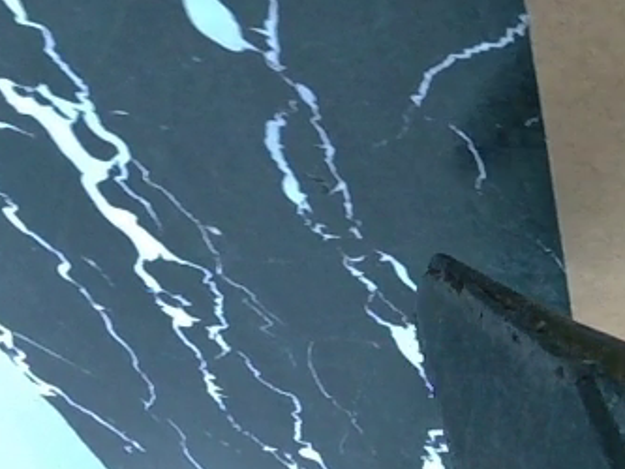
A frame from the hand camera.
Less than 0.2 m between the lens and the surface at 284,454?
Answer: no
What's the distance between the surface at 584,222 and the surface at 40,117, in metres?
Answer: 0.12 m
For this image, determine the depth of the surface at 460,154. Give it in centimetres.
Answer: 15 cm
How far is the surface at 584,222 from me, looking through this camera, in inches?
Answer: 6 in
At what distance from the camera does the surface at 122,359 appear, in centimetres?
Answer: 26 cm
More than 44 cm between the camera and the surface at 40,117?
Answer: no
